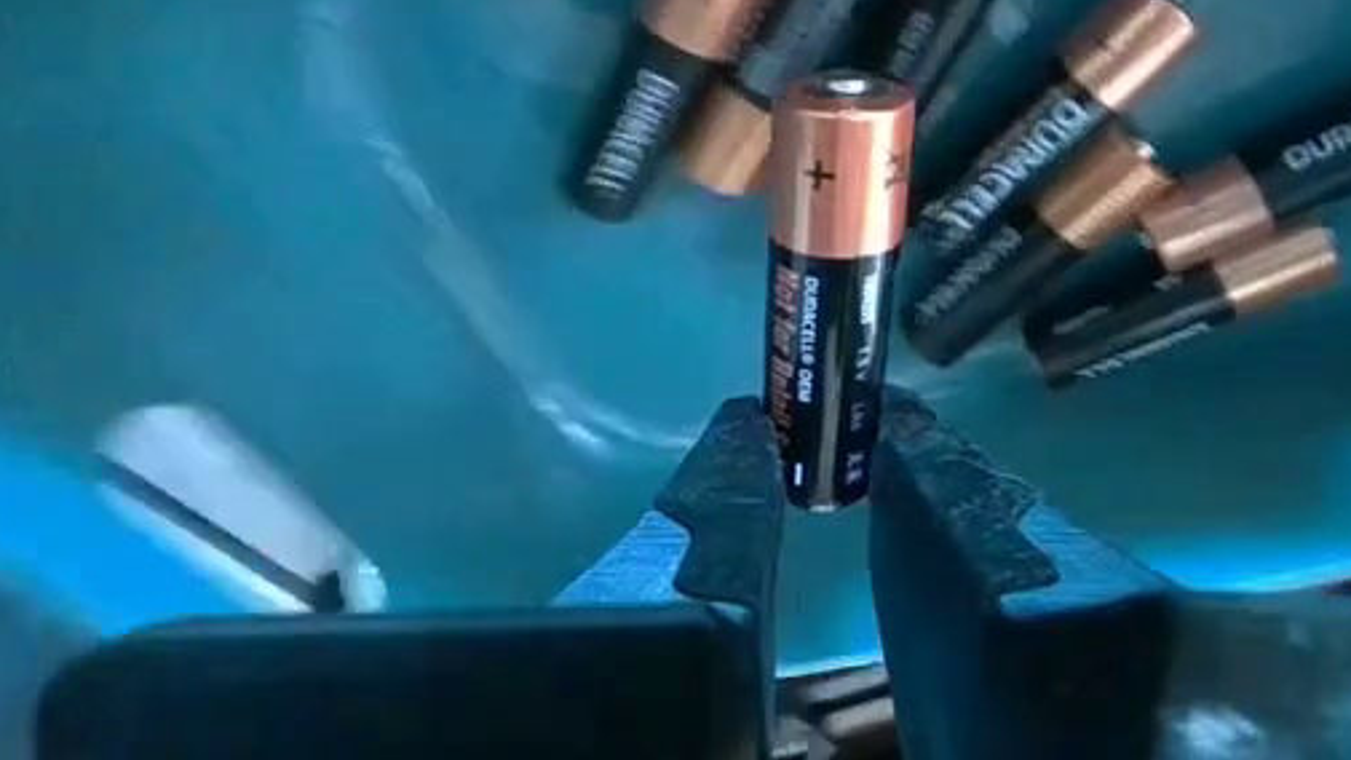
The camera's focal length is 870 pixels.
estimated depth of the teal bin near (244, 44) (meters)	0.147
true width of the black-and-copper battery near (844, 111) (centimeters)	1.3
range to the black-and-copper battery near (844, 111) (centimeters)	7.9
